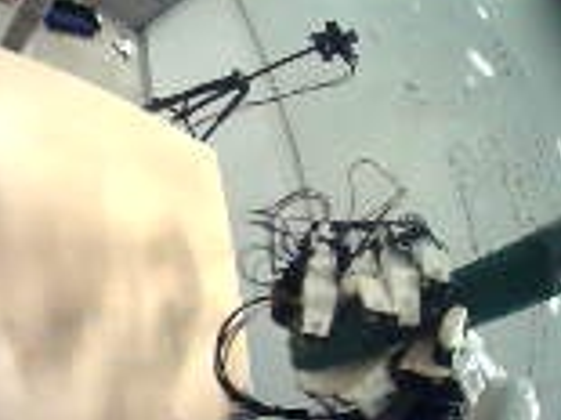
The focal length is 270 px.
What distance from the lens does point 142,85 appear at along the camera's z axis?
162.2 centimetres

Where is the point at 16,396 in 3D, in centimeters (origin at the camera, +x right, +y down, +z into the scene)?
(-24.9, 18.4, 13.7)

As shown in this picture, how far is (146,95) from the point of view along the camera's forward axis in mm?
1577

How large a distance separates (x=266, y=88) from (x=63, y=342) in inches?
47.07

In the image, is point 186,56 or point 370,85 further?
point 186,56

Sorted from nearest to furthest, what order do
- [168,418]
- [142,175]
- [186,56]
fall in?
[168,418] < [142,175] < [186,56]

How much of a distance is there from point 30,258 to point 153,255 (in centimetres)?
21.9

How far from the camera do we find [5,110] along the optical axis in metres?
0.223

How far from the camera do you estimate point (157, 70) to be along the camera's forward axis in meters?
1.594

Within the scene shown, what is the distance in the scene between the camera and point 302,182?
3.557 ft

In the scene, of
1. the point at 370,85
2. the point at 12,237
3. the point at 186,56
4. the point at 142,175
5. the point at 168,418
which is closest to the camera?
the point at 12,237

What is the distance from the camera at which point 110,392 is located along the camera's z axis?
251mm

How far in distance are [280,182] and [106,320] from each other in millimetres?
893

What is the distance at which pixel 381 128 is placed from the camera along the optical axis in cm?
103.3

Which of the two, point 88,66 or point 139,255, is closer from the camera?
point 139,255

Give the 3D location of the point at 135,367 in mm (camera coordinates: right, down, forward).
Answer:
(-195, 226, 306)

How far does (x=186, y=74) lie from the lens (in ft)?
4.905

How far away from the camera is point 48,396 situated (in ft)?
0.563

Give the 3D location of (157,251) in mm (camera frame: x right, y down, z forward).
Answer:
(-207, 68, 429)

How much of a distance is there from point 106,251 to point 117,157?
0.566 ft

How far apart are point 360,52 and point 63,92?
1.139m

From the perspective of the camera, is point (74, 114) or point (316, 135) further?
point (316, 135)

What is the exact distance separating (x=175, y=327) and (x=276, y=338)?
90.0 centimetres
